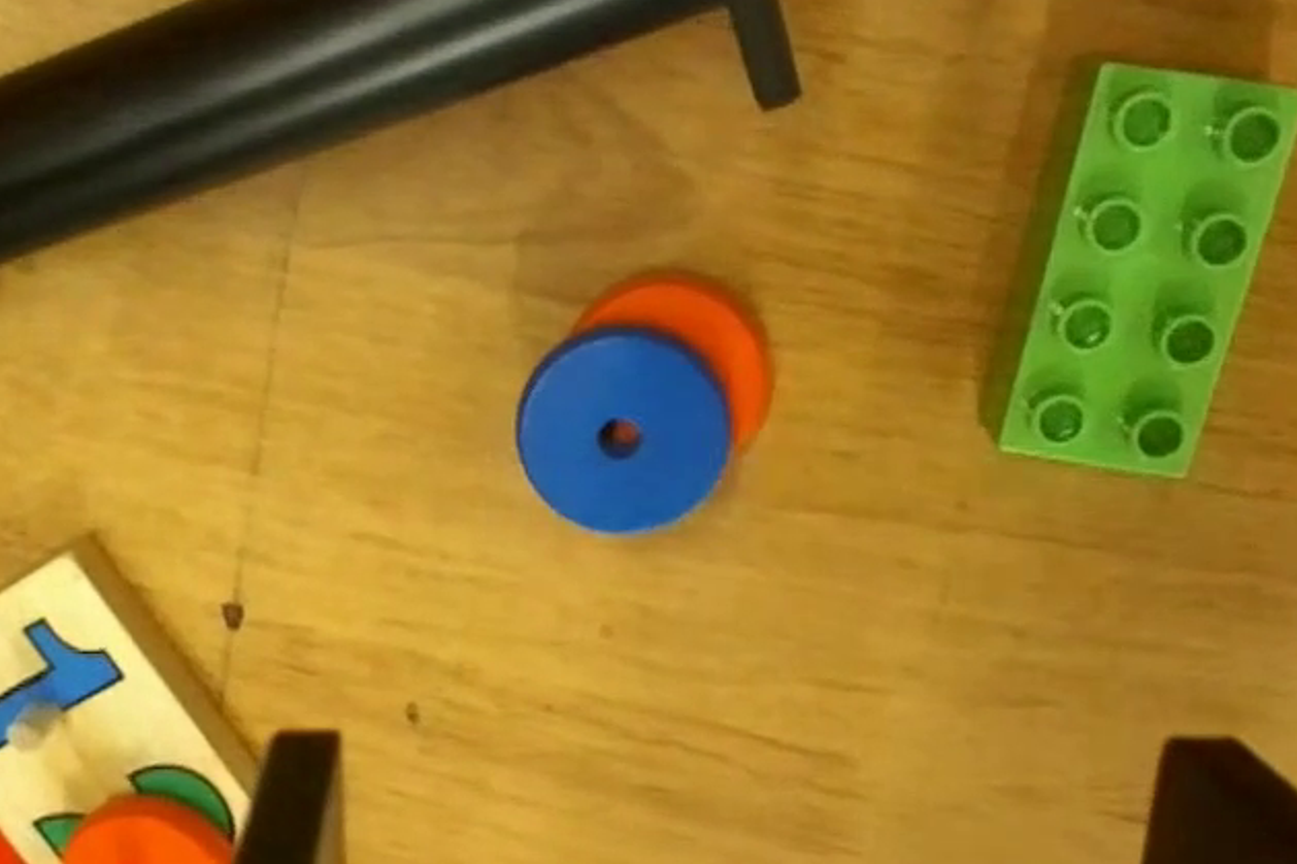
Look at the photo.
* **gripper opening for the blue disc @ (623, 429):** 4 centimeters
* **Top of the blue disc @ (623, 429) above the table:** 2 centimeters
